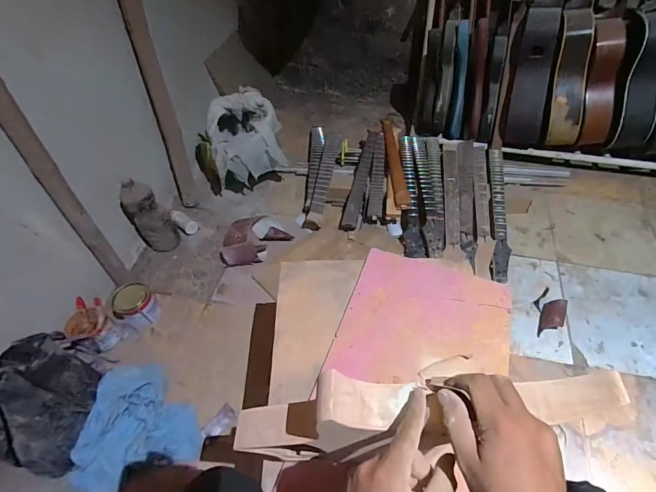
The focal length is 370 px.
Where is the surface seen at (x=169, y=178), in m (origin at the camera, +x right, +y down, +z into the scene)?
(-0.592, -0.255, 1.478)

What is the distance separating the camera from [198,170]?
1.53m

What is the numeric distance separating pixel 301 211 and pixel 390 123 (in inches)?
21.96

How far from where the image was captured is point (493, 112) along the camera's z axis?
145.3 centimetres

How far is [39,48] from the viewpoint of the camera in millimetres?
979

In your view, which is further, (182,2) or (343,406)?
(182,2)

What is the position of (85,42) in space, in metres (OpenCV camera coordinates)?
(-0.665, -0.565, 1.108)

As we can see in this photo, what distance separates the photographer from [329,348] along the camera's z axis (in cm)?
72.9

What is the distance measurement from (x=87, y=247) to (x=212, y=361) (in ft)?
1.75

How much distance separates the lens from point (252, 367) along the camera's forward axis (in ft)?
3.80

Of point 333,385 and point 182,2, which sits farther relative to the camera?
point 182,2

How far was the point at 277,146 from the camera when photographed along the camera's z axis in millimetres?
1462

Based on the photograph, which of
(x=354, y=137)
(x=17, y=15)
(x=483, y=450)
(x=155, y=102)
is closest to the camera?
(x=483, y=450)

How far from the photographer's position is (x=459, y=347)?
2.266 ft

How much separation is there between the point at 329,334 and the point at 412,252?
0.64 meters

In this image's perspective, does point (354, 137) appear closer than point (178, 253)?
No

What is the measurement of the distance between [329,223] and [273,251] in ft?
0.78

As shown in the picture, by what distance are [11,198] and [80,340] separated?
45.2 cm

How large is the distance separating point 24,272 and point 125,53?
72.6cm

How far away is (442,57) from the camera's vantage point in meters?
1.43

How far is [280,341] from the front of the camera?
751 mm

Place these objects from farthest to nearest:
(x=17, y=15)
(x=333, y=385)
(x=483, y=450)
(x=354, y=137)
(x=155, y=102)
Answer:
(x=354, y=137), (x=155, y=102), (x=17, y=15), (x=333, y=385), (x=483, y=450)

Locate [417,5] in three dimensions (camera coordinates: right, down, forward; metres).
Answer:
(0.403, -1.071, 1.600)
